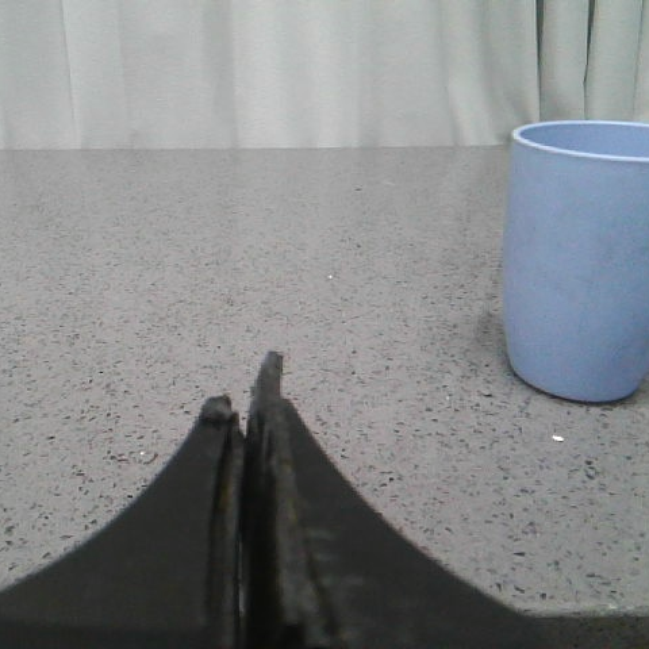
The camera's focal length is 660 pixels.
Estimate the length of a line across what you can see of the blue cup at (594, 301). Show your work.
True size ≈ 12.0 cm
Edges: (594, 122), (594, 400)
Size in the image = 400 − 122 = 278 px
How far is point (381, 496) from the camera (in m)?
0.23
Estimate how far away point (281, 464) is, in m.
0.09
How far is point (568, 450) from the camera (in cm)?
25.1
